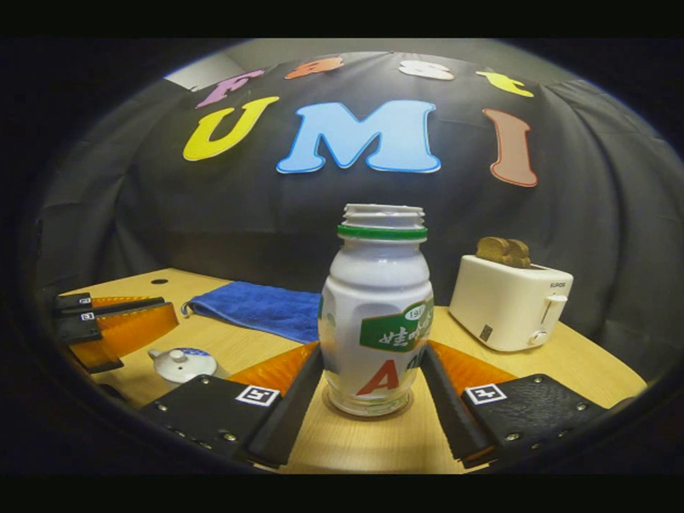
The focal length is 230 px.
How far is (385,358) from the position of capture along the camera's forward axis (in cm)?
10.4

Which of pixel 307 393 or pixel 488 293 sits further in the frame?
pixel 488 293

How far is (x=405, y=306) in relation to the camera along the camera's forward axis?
9.9 centimetres

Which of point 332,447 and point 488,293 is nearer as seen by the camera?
point 332,447

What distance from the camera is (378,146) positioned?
49.7cm

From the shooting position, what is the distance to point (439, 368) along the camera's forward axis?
0.320 ft

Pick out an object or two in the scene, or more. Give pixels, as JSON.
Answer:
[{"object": "wooden table", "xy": [585, 371]}]

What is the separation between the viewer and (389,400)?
4.85 inches

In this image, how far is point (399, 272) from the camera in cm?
10.0

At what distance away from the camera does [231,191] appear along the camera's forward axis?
591mm

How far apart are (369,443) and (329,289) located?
0.502ft

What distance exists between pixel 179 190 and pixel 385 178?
60.1 centimetres

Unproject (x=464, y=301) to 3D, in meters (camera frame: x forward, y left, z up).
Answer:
(0.421, -0.248, -0.097)

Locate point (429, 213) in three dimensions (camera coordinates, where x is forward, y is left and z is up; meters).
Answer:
(0.506, -0.200, 0.116)

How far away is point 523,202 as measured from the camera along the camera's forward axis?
452 mm

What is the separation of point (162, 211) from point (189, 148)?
237 mm

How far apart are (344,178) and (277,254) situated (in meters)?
0.275
